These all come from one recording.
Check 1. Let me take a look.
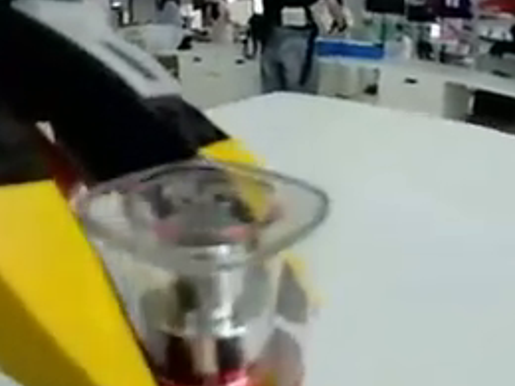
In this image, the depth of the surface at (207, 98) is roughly 3.0 m.
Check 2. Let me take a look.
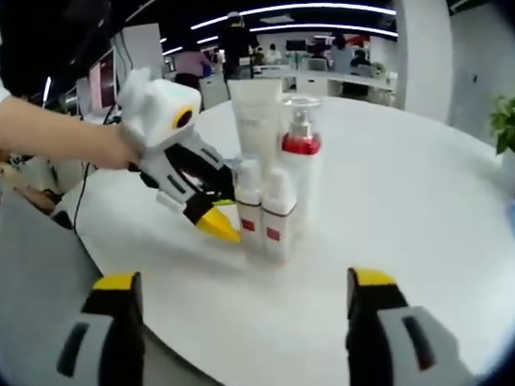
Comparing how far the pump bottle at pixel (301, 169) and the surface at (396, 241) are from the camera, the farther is the surface at (396, 241).
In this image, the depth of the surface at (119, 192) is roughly 0.4 m.
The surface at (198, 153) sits 0.2 m from the camera.
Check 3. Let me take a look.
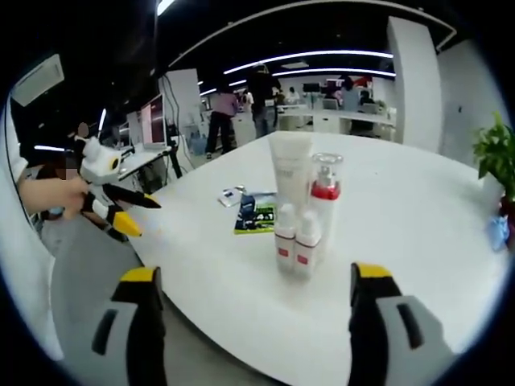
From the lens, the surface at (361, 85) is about 3.5 m away.
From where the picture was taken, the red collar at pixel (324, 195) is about 0.2 m away.
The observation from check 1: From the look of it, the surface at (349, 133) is 0.8 m from the camera.
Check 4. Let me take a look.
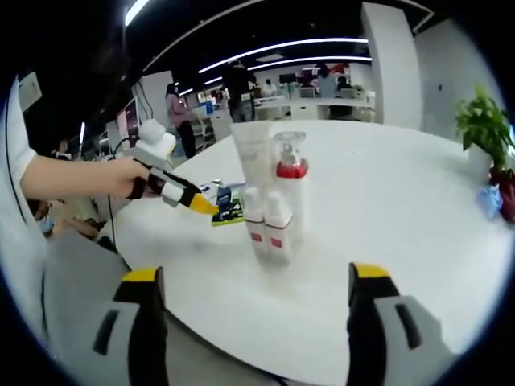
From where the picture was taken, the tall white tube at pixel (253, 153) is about 0.2 m away.
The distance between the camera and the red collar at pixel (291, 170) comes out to 0.2 m.
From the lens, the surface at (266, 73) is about 4.5 m away.
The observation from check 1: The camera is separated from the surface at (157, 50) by 3.3 m.
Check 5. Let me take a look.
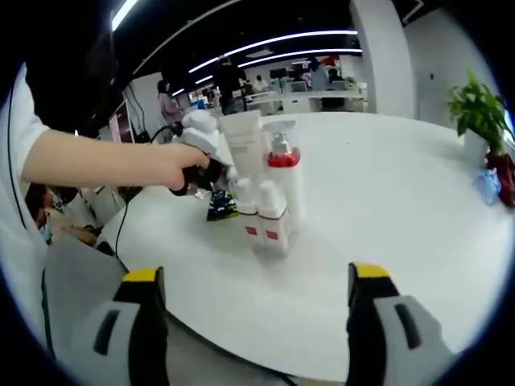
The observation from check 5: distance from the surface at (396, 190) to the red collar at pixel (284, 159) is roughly 0.3 m
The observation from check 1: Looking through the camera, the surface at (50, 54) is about 0.1 m away.
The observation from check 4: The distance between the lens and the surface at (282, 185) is 0.2 m.
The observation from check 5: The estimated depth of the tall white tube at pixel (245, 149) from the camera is 0.2 m.
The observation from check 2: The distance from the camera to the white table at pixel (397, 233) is 0.2 m.
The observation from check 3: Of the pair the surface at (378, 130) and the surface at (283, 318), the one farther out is the surface at (378, 130).
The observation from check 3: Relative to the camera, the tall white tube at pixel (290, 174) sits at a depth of 0.2 m.
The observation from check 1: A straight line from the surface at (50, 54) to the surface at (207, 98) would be 3.0 m long.
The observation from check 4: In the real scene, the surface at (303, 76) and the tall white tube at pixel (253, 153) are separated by 5.0 m, point to point.
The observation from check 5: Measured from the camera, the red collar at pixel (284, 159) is 0.2 m away.
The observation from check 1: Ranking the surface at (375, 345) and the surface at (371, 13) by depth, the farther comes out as the surface at (371, 13).
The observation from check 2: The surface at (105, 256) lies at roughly 0.2 m from the camera.
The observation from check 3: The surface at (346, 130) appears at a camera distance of 2.3 m.
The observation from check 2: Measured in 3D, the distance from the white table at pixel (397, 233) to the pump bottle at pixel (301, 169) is 0.2 m.
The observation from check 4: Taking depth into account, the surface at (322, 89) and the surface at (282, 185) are 4.2 m apart.
